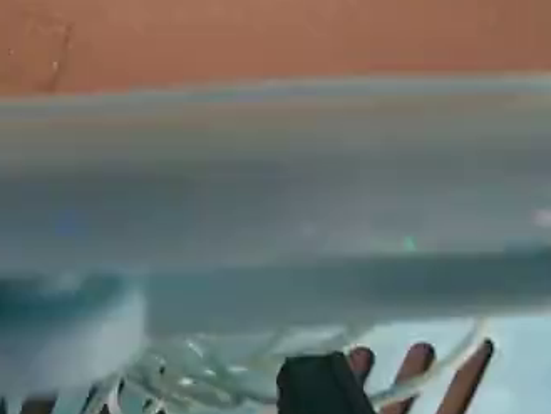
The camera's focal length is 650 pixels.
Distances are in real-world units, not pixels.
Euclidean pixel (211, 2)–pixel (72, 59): 5 centimeters.
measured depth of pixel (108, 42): 20 centimeters.
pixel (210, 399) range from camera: 23 centimeters.
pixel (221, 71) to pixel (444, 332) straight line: 12 centimeters.
